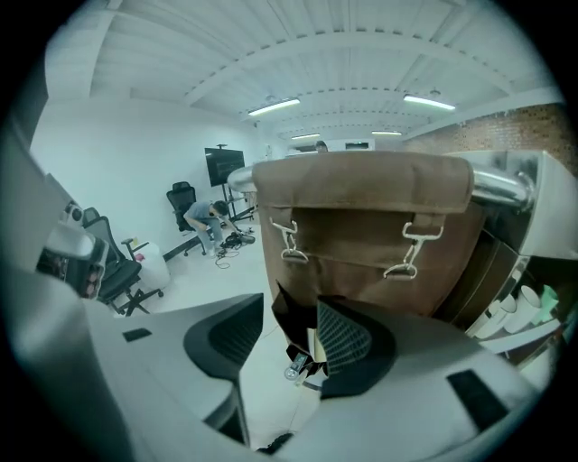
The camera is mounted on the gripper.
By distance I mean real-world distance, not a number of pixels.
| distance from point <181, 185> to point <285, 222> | 300 centimeters |
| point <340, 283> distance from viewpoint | 15 centimeters |
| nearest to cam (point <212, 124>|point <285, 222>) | point <285, 222> |
